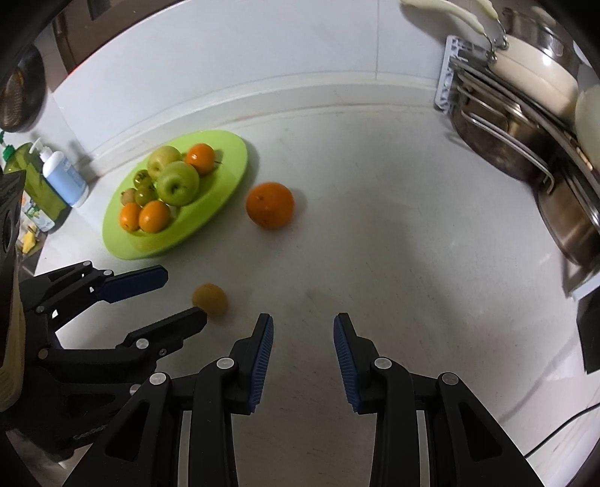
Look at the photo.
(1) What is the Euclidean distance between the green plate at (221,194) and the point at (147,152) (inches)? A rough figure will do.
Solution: The distance is about 11 in.
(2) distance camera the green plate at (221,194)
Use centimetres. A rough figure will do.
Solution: The depth is 22 cm.
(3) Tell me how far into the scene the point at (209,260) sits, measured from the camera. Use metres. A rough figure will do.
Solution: The point at (209,260) sits about 0.20 m away.
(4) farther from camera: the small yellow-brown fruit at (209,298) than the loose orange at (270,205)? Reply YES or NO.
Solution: NO
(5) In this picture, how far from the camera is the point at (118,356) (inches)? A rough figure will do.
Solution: The depth is 3 in.
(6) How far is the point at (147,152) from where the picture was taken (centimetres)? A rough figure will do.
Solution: 33 cm.
